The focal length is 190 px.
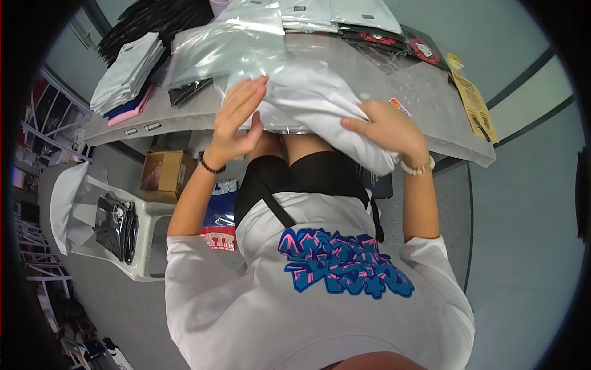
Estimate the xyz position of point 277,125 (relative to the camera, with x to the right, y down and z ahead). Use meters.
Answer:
(-0.052, -0.147, 0.381)

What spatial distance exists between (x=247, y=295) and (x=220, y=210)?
0.86 metres

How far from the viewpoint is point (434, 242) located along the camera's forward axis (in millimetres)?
269

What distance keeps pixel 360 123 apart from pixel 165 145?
1.27 m

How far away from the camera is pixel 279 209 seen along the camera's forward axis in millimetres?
421

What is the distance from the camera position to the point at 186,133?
42.54 inches

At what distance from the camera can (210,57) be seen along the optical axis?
1.201 ft

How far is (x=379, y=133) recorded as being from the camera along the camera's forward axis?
22.9 centimetres

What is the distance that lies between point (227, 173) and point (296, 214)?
787mm

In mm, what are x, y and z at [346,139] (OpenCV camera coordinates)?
(71, -89, 290)

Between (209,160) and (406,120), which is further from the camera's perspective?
(209,160)

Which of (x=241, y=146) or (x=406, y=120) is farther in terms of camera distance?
(x=241, y=146)

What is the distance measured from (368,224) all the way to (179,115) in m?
0.58

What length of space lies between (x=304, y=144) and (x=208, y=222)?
70.1 cm

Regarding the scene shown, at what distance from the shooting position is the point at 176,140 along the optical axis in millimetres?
1041

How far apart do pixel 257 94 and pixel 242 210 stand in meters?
0.37

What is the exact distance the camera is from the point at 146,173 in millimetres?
879

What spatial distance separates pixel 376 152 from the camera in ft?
0.87

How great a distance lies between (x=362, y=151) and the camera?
284 mm

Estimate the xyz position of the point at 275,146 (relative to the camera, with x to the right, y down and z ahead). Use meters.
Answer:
(-0.081, -0.148, 0.565)
